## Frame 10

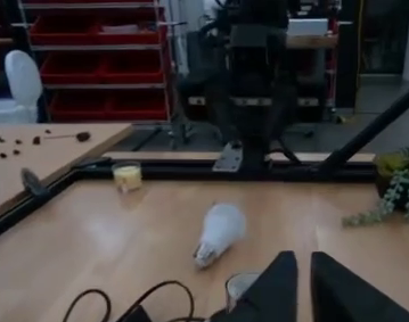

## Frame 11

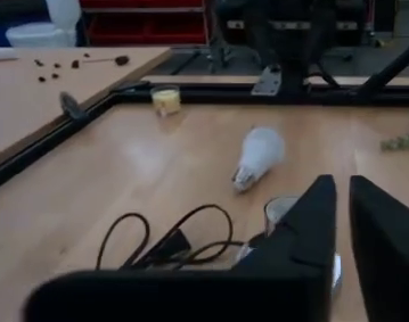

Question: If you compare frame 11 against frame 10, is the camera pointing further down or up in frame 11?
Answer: Down.

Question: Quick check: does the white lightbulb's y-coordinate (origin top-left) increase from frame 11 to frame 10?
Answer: Yes.

